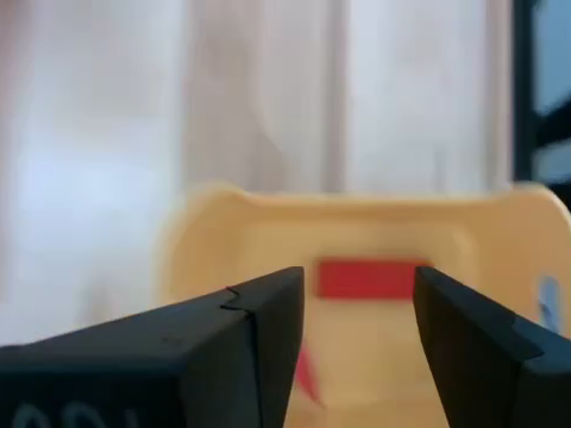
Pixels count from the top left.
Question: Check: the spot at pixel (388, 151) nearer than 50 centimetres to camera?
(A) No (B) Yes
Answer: B

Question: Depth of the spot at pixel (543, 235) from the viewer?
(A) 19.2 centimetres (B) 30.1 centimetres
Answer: A

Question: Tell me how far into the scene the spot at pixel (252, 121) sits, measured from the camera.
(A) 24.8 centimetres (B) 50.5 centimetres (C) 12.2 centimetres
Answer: A

